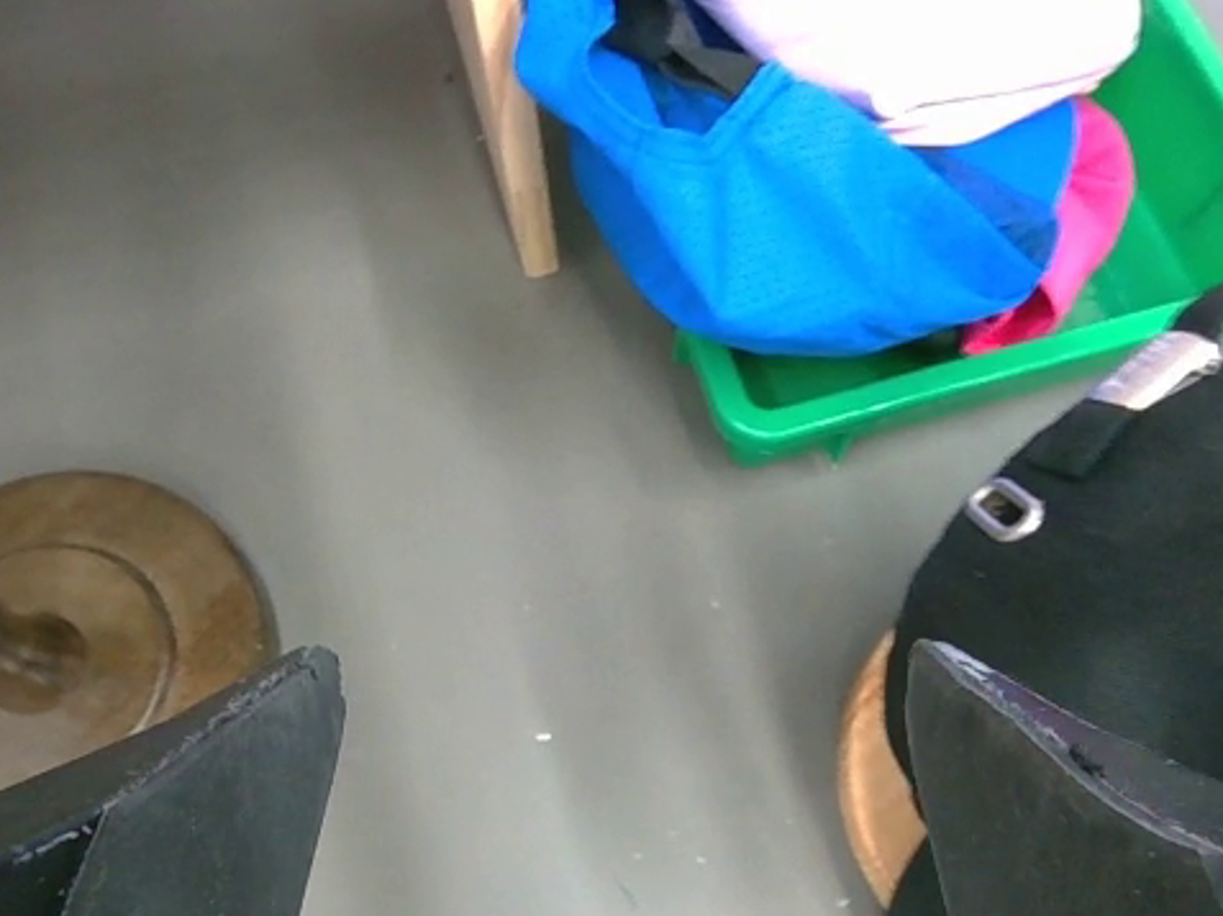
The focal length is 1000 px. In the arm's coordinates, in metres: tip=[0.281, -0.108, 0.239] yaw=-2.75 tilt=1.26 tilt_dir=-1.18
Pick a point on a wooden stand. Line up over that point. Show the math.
Wooden stand: at (67, 609)
Spot straight below the gripper: (614, 835)
Error right in the image ≈ -0.193 m
Error up in the image ≈ 0.071 m
Image right, in the arm's axes = (cos(yaw), sin(yaw)) = (cos(-2.75), sin(-2.75)) = (-0.924, -0.382)
Image up, in the arm's axes = (-sin(yaw), cos(yaw)) = (0.382, -0.924)
Move = error right × image right + error up × image up = -0.193 × (-0.924, -0.382) + 0.071 × (0.382, -0.924) = (0.205, 0.008) m
New position = tip + move = (0.281, -0.108) + (0.205, 0.008) = (0.486, -0.100) m
Length of the move = √(0.205² + 0.008²) = 0.205 m
Lined up before moving (within 0.02 m)? 0.205 ≥ 0.02, so no
